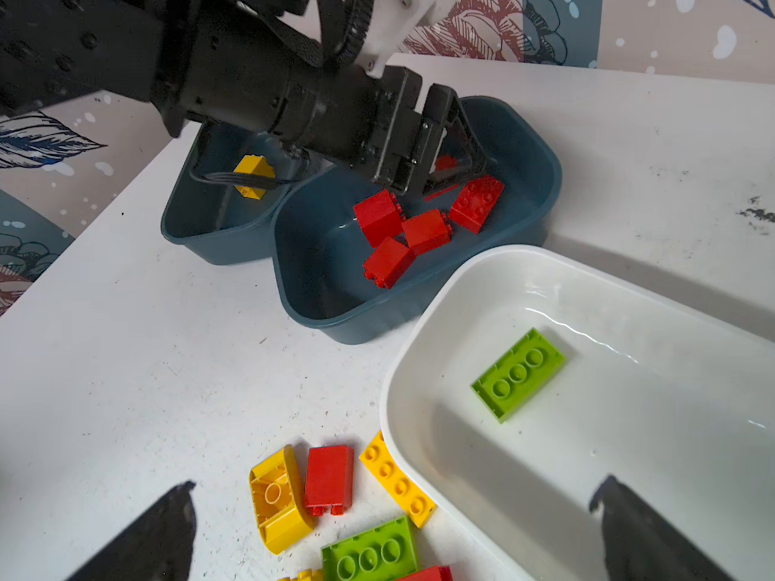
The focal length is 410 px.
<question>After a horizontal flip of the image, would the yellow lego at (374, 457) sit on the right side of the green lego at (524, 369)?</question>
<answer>yes</answer>
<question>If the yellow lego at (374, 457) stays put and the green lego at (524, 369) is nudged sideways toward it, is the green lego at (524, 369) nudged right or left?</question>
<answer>left</answer>
